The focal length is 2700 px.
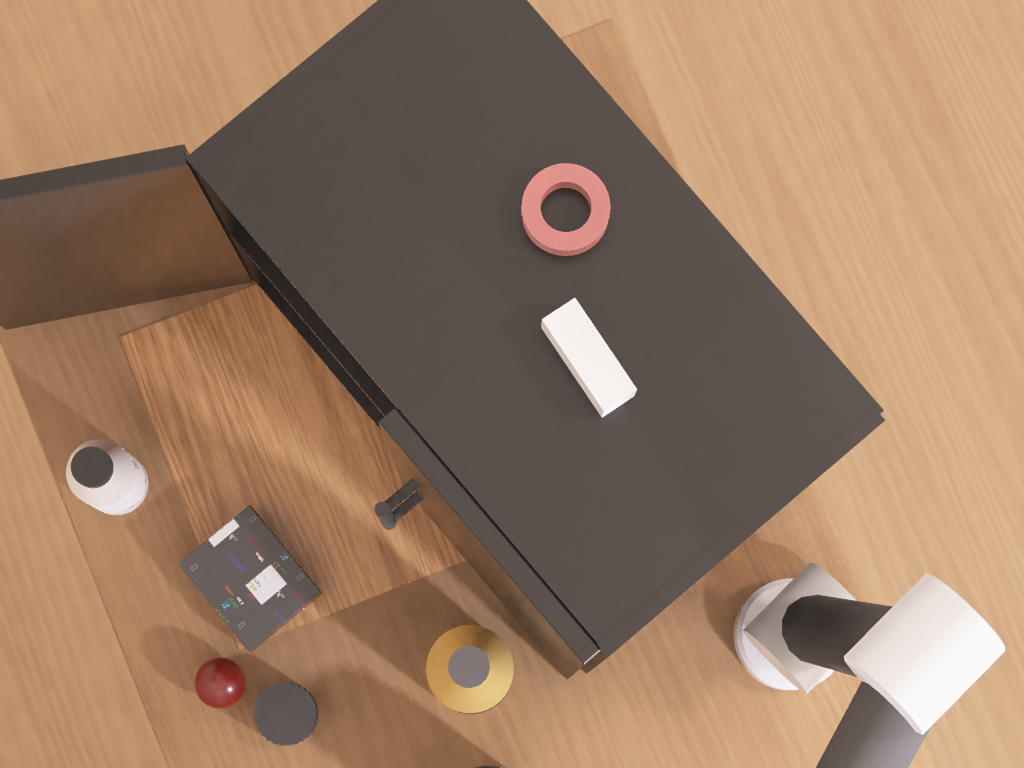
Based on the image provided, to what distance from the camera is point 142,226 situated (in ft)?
6.115

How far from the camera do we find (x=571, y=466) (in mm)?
1686

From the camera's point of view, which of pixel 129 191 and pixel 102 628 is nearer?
pixel 129 191

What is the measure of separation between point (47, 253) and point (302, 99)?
0.274 meters

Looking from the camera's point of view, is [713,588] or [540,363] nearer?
[540,363]

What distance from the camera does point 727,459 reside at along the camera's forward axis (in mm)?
1687

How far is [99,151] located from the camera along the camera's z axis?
290.5 centimetres

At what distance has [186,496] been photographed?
212.8cm

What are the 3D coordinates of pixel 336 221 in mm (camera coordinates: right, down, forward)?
(-111, -103, 1706)

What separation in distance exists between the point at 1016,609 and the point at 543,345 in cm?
128.3

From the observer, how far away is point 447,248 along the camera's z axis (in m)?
1.704

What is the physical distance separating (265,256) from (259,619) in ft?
1.040

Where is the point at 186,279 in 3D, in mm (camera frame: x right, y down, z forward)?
(-251, -81, 2085)

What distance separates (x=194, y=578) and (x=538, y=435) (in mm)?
492

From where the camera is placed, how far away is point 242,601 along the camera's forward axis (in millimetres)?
2087

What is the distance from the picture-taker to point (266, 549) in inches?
82.35

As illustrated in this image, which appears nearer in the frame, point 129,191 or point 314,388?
point 129,191
